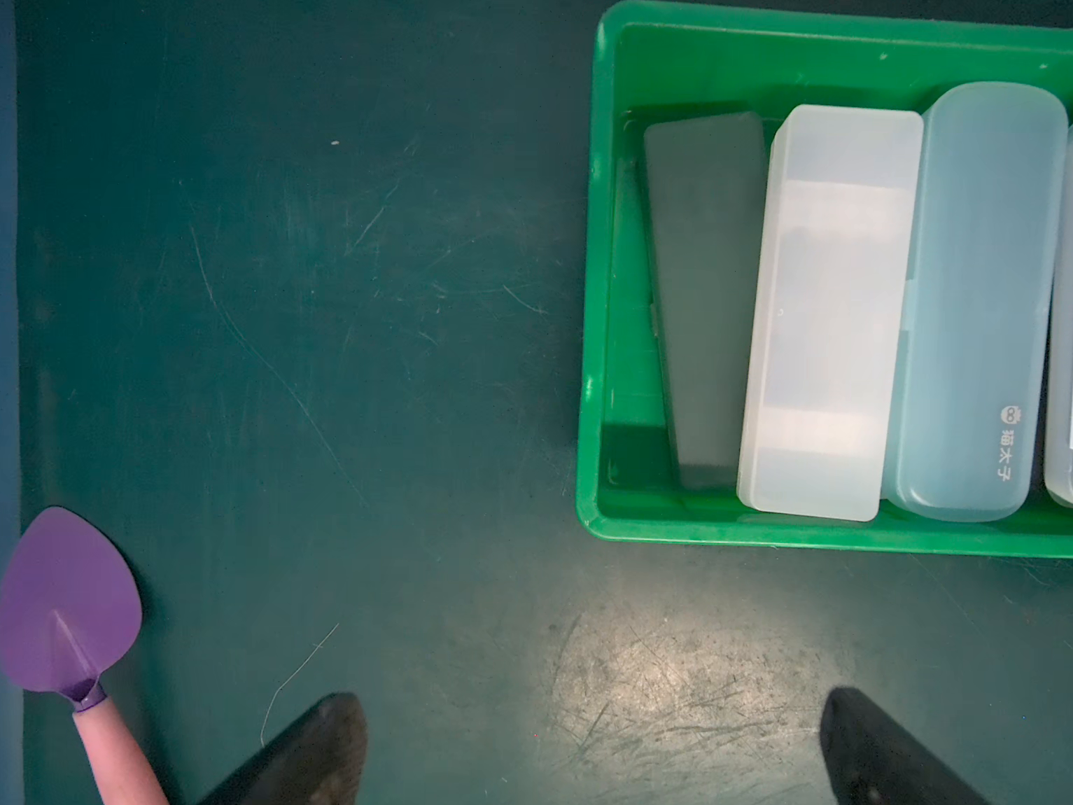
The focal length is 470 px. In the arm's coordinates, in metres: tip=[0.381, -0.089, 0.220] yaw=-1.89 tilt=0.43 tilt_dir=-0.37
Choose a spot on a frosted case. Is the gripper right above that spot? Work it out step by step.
Frosted case: at (826, 317)
Going straight down, the gripper lands at: (592, 509)
Error right in the image ≈ 0.123 m
Error up in the image ≈ 0.092 m
Image right, in the arm's axes = (cos(yaw), sin(yaw)) = (cos(-1.89), sin(-1.89)) = (-0.314, -0.949)
Image up, in the arm's axes = (-sin(yaw), cos(yaw)) = (0.949, -0.314)
Move = error right * image right + error up * image up = 0.123 * (-0.314, -0.949) + 0.092 * (0.949, -0.314) = (0.049, -0.146) m
Goal = tip + move = (0.381, -0.089) + (0.049, -0.146) = (0.430, -0.235) m
Distance to move = sqrt(0.049^2 + (-0.146)^2) = 0.154 m
Lined up (within 0.02 m)? 0.154 >= 0.02, so no
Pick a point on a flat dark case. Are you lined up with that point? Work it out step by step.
Flat dark case: at (704, 303)
Going straight down, the gripper lands at: (592, 509)
Error right in the image ≈ 0.065 m
Error up in the image ≈ 0.104 m
Image right, in the arm's axes = (cos(yaw), sin(yaw)) = (cos(-1.89), sin(-1.89)) = (-0.314, -0.949)
Image up, in the arm's axes = (-sin(yaw), cos(yaw)) = (0.949, -0.314)
Move = error right * image right + error up * image up = 0.065 * (-0.314, -0.949) + 0.104 * (0.949, -0.314) = (0.078, -0.094) m
Goal = tip + move = (0.381, -0.089) + (0.078, -0.094) = (0.459, -0.183) m
Distance to move = sqrt(0.078^2 + (-0.094)^2) = 0.122 m
Lined up (within 0.02 m)? 0.122 >= 0.02, so no
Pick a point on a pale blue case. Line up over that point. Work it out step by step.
Pale blue case: at (973, 303)
Going straight down, the gripper lands at: (592, 509)
Error right in the image ≈ 0.206 m
Error up in the image ≈ 0.101 m
Image right, in the arm's axes = (cos(yaw), sin(yaw)) = (cos(-1.89), sin(-1.89)) = (-0.314, -0.949)
Image up, in the arm's axes = (-sin(yaw), cos(yaw)) = (0.949, -0.314)
Move = error right * image right + error up * image up = 0.206 * (-0.314, -0.949) + 0.101 * (0.949, -0.314) = (0.031, -0.227) m
Goal = tip + move = (0.381, -0.089) + (0.031, -0.227) = (0.412, -0.316) m
Distance to move = sqrt(0.031^2 + (-0.227)^2) = 0.229 m
Lined up to begin with (within 0.02 m)? 0.229 >= 0.02, so no
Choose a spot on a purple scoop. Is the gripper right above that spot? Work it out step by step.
Purple scoop: at (67, 607)
Going straight down, the gripper lands at: (592, 509)
Error right in the image ≈ -0.317 m
Error up in the image ≈ -0.064 m
Image right, in the arm's axes = (cos(yaw), sin(yaw)) = (cos(-1.89), sin(-1.89)) = (-0.314, -0.949)
Image up, in the arm's axes = (-sin(yaw), cos(yaw)) = (0.949, -0.314)
Move = error right * image right + error up * image up = -0.317 * (-0.314, -0.949) + (-0.064) * (0.949, -0.314) = (0.039, 0.321) m
Goal = tip + move = (0.381, -0.089) + (0.039, 0.321) = (0.420, 0.232) m
Distance to move = sqrt(0.039^2 + 0.321^2) = 0.323 m
Lined up (within 0.02 m)? 0.323 >= 0.02, so no
